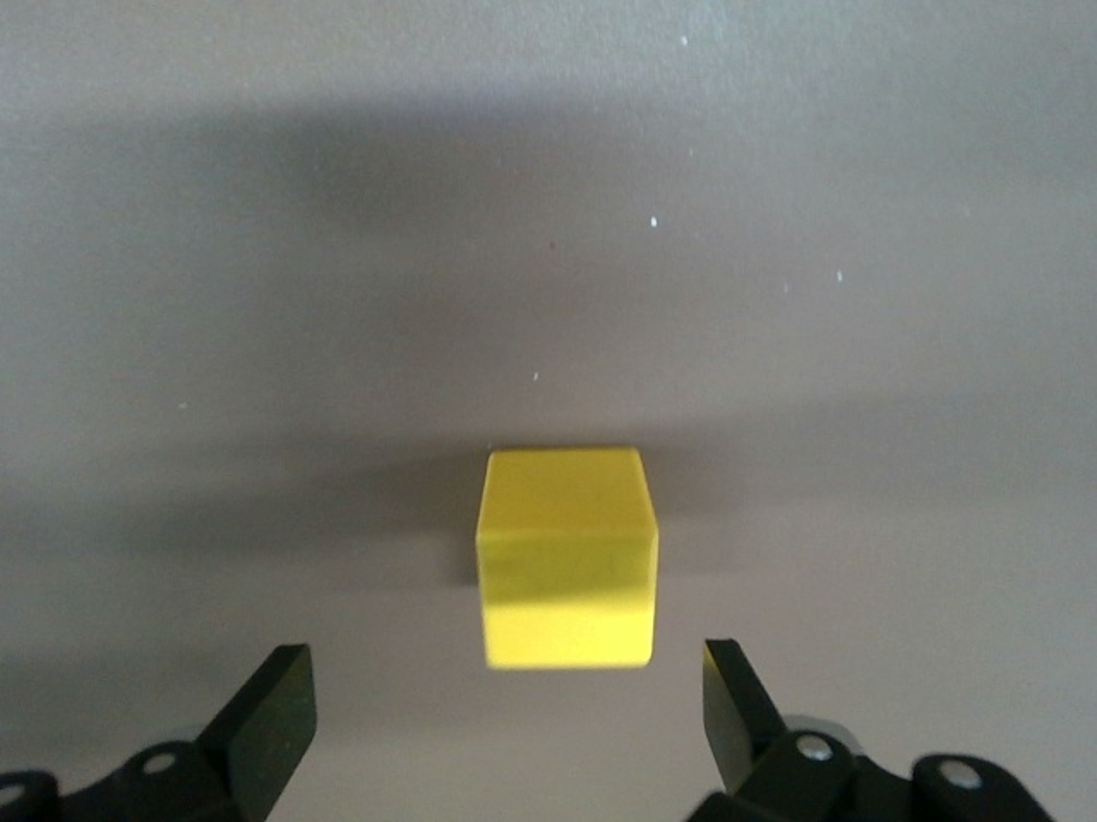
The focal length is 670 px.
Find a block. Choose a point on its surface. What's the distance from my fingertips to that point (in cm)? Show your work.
Where the fingertips would meet: pixel (509, 655), depth ≈ 16.4 cm
Block: pixel (566, 559), depth ≈ 18.4 cm
Ahead = object depth − fingertip depth = 18.4 − 16.4 = 2.0 cm
Right of the fingertips ≈ 1.5 cm
Down from the fingertips ≈ -1.9 cm
Total distance = √(ahead² + right² + down²) = √(2.0² + 1.5² + (-1.9)²) = 3.1 cm
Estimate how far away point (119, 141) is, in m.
0.18
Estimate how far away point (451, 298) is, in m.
0.20
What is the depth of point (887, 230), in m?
0.19
